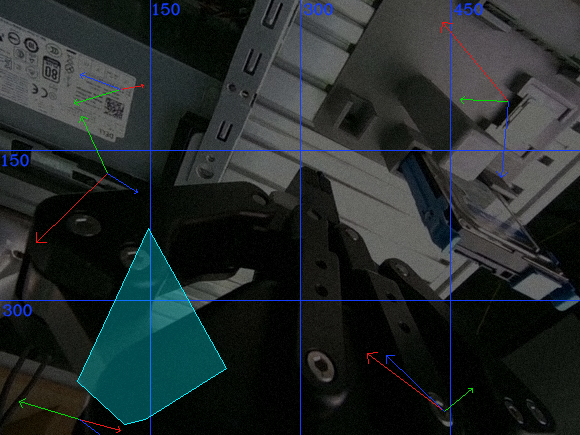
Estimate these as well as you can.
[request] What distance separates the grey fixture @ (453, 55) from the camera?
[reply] It's roughly 0.313 metres from the lens.
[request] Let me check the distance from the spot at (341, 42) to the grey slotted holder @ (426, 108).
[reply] Just about 0.099 metres.
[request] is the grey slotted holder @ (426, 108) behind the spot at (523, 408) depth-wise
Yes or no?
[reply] Yes
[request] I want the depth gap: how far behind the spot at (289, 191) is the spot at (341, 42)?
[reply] About 0.157 metres further away.
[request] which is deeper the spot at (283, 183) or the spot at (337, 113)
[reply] The more distant is the spot at (283, 183).
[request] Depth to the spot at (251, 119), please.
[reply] About 0.361 metres from the camera.
